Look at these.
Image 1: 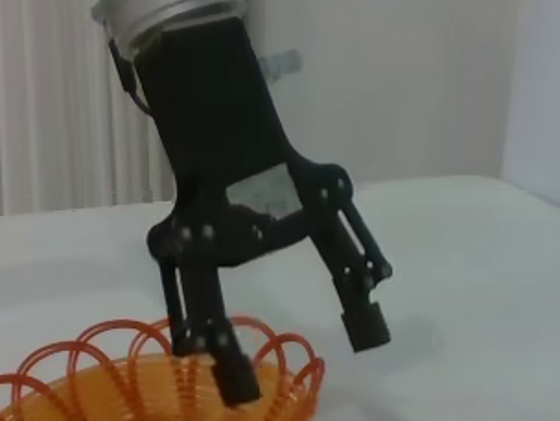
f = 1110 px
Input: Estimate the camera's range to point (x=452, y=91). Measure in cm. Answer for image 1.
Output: roughly 120.0 centimetres
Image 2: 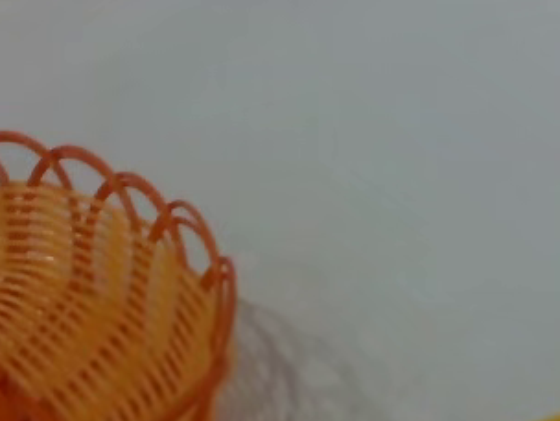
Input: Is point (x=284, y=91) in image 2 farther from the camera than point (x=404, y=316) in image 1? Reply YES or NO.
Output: NO
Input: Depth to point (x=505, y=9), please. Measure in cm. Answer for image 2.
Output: roughly 46.4 centimetres
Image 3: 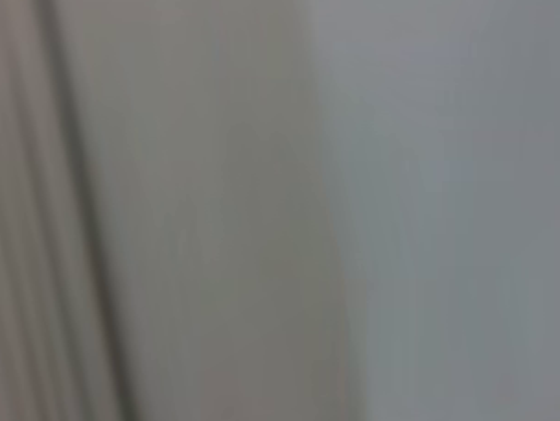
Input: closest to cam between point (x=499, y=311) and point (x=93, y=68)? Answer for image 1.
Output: point (x=499, y=311)
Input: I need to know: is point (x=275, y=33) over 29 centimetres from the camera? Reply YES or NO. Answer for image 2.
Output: YES
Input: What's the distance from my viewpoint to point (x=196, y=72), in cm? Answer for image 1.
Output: roughly 38.2 centimetres
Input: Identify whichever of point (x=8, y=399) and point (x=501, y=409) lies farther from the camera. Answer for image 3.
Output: point (x=8, y=399)
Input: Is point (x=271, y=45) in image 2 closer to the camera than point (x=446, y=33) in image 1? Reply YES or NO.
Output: YES
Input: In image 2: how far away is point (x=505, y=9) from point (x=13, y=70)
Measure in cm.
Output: roughly 22.4 centimetres
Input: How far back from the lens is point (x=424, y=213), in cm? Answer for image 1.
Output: roughly 81.4 centimetres
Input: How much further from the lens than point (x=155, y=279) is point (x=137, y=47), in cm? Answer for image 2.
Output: roughly 19.1 centimetres
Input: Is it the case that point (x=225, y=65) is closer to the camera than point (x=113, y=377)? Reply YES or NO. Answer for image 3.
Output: YES
